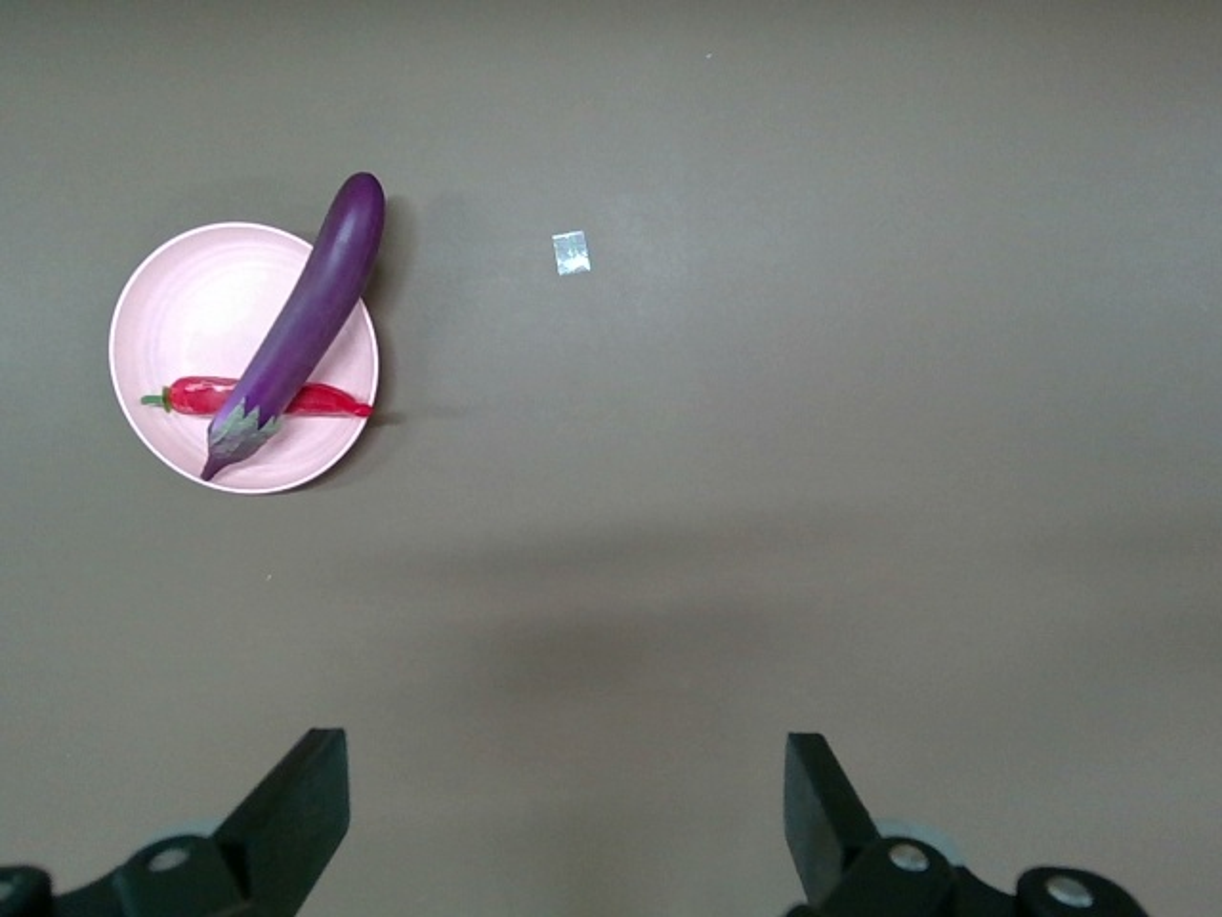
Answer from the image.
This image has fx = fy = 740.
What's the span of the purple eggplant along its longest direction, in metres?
My estimate is 0.229 m.
